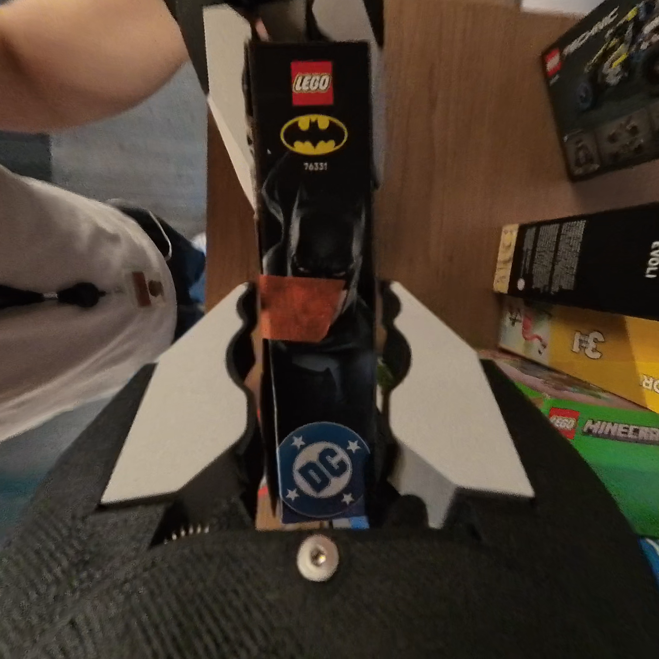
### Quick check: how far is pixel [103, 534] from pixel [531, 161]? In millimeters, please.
roughly 480 millimeters

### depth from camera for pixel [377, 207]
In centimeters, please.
roughly 38.7 centimeters

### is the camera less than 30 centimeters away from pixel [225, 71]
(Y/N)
Y

